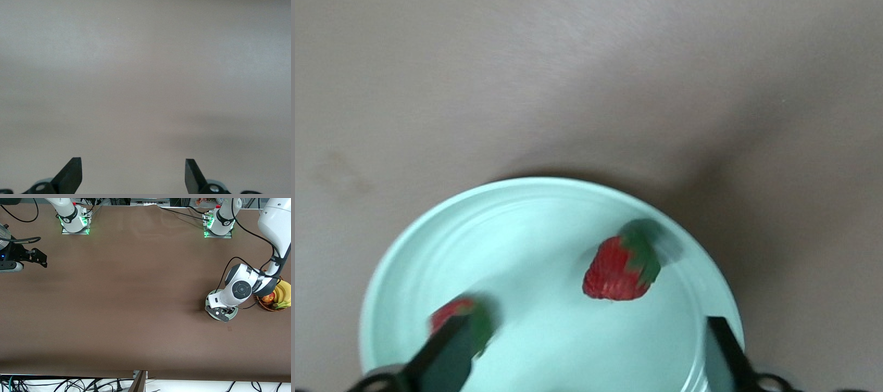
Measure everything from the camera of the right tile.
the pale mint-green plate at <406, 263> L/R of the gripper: Left
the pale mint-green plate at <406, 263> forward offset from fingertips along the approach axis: 5.4 centimetres
